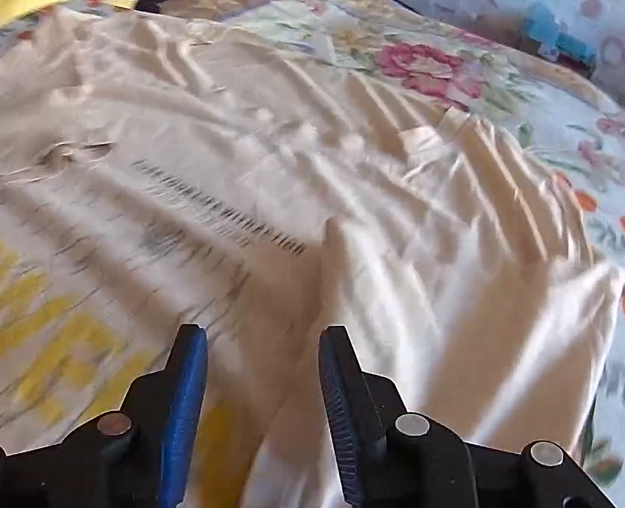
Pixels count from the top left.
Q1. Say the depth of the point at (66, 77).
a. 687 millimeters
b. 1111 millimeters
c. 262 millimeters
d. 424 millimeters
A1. c

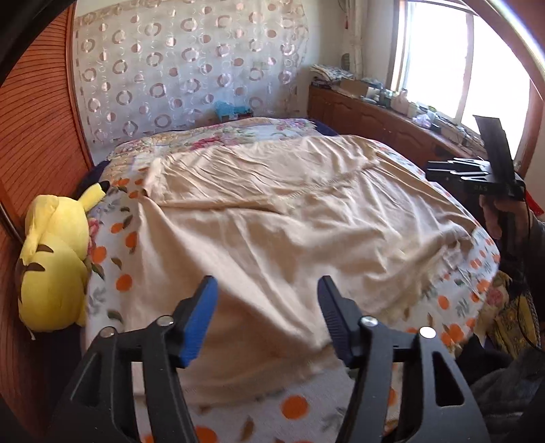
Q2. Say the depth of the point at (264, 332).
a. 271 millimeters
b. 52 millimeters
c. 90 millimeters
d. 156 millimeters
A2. d

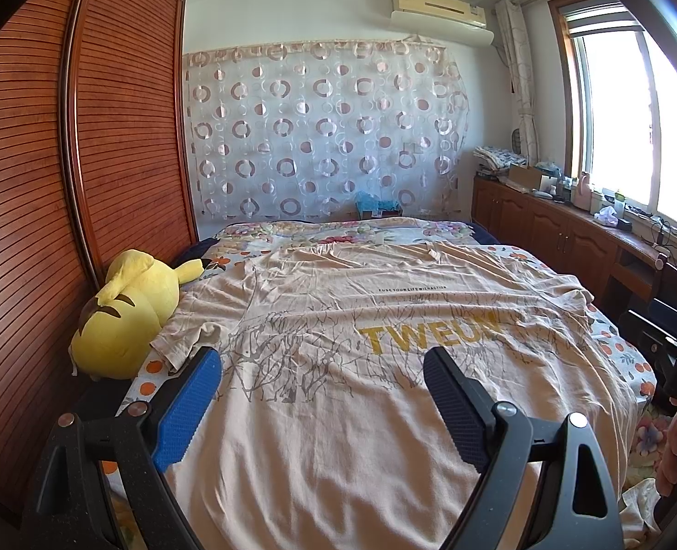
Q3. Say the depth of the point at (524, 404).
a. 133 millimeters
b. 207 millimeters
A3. b

